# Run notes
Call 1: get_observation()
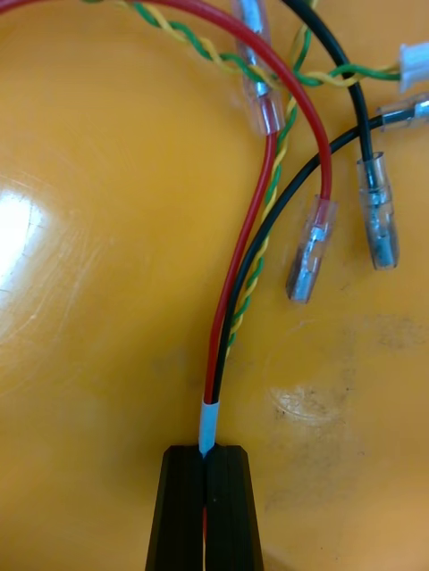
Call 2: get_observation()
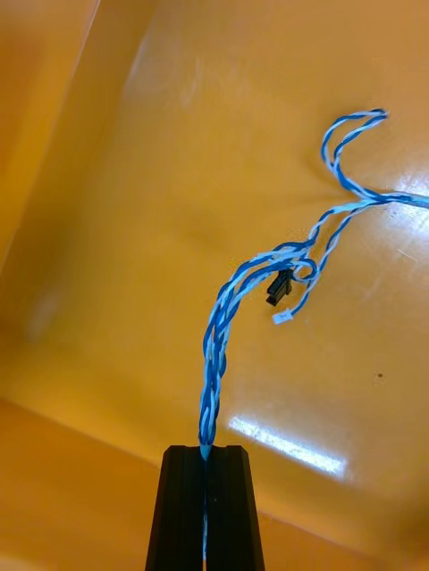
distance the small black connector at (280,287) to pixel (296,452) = 0.102 m
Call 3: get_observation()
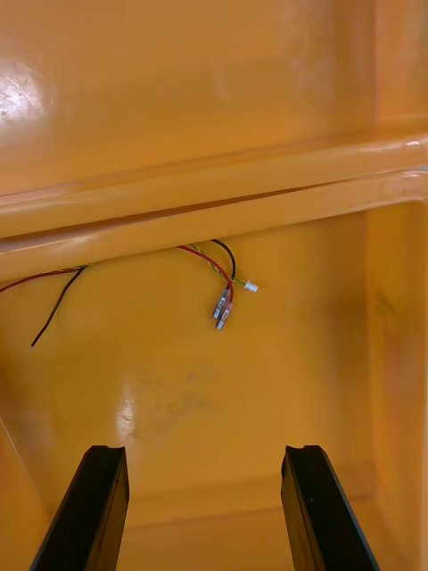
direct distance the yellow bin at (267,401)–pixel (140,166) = 0.202 m
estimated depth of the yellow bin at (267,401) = 0.283 m
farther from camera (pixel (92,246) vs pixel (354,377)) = pixel (354,377)
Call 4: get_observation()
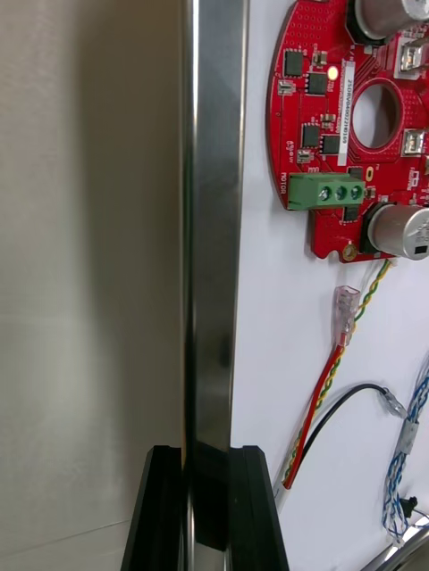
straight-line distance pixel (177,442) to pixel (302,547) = 0.139 m
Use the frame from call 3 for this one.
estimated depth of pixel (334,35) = 0.199 m
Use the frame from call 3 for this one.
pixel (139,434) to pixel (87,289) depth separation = 0.043 m
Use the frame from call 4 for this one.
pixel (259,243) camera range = 0.136 m
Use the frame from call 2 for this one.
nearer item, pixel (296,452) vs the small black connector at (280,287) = the small black connector at (280,287)
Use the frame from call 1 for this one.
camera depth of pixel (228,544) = 0.073 m
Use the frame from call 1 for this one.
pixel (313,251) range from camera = 0.074 m
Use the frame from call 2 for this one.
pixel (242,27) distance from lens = 0.129 m
